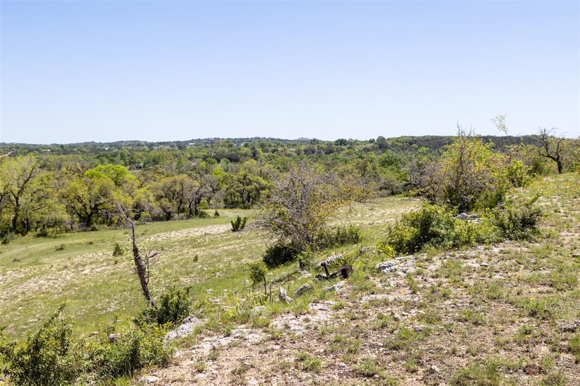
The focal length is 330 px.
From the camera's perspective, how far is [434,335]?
7773mm

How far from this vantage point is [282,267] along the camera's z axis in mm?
20172

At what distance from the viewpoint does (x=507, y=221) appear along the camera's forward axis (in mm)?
14414

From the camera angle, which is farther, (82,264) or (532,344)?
(82,264)

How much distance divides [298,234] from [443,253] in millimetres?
9078

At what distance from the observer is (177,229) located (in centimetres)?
4591

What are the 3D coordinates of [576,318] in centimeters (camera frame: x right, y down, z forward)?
(655, 288, 762)

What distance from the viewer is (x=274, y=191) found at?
23.4 metres

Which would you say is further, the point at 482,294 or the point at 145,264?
the point at 145,264

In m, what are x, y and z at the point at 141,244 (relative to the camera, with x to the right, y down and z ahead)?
(-6.05, 2.09, 13.61)

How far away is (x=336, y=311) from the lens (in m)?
9.75

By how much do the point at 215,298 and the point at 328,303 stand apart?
25.0ft

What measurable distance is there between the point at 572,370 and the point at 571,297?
3177 mm

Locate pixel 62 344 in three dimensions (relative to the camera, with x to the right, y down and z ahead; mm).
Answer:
(-5141, 3438, 7531)

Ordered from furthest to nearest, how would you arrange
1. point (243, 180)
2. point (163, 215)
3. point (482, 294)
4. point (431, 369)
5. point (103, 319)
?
point (243, 180) > point (163, 215) > point (103, 319) > point (482, 294) > point (431, 369)

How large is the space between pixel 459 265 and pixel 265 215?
13338mm

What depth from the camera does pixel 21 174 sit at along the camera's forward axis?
155ft

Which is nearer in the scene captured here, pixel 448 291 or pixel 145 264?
pixel 448 291

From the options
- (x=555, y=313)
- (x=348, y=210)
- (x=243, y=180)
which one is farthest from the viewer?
(x=243, y=180)

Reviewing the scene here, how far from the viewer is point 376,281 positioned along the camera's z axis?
11.7 m

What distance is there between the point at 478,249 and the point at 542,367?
23.8ft

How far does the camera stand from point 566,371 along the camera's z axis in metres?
6.16

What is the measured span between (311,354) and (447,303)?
4.28 meters
